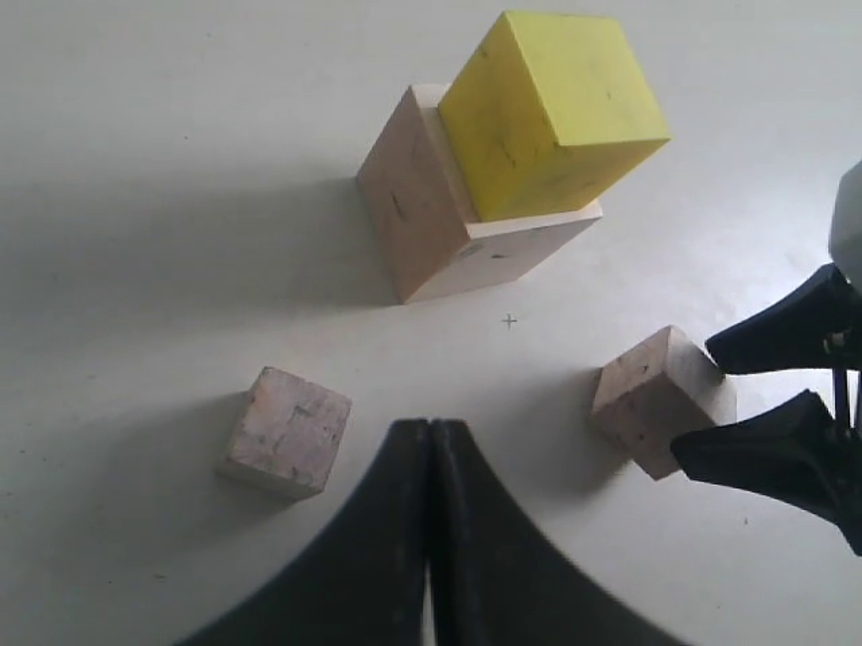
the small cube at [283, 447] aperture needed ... 3.9 cm
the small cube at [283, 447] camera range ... 25.5 cm
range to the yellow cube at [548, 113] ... 24.0 cm
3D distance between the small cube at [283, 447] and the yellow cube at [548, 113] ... 16.0 cm
